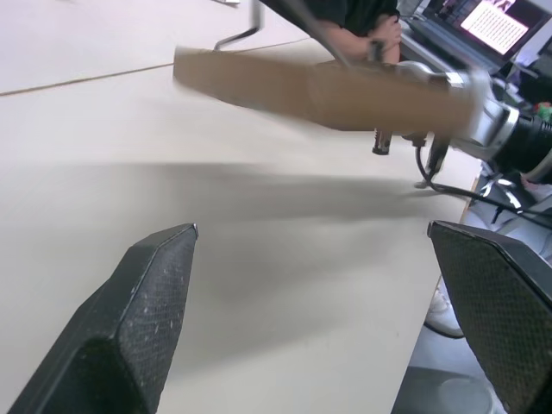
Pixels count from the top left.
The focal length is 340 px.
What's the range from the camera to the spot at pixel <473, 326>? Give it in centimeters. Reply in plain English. The spot at pixel <473, 326> has a depth from the camera of 7.8 centimeters.
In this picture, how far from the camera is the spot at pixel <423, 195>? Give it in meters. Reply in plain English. From the lens, the spot at pixel <423, 195> is about 0.404 meters away.
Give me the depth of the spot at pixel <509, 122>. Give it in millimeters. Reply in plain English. The spot at pixel <509, 122> sits 319 millimeters from the camera.
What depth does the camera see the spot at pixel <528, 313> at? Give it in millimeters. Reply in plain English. Measured from the camera, the spot at pixel <528, 313> is 62 millimeters away.
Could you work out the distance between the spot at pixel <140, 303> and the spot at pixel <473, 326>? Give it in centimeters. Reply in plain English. Going straight from the spot at pixel <140, 303> to the spot at pixel <473, 326> covers 7.3 centimeters.
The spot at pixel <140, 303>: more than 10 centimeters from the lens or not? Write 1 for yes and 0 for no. 0
